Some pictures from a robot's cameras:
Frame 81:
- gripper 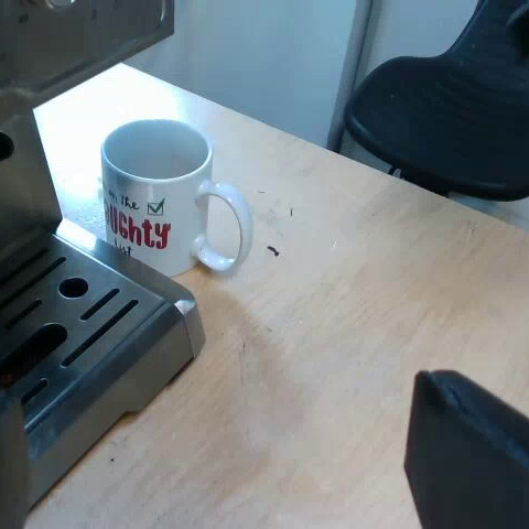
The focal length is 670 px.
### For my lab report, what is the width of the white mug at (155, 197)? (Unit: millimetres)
102

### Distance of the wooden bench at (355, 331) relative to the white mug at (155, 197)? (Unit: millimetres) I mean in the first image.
175

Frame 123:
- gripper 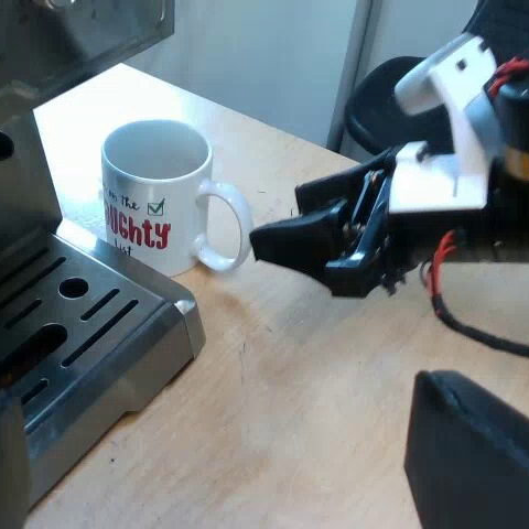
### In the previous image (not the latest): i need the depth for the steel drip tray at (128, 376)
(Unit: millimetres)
392

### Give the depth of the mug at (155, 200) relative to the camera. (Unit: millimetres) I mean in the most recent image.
462

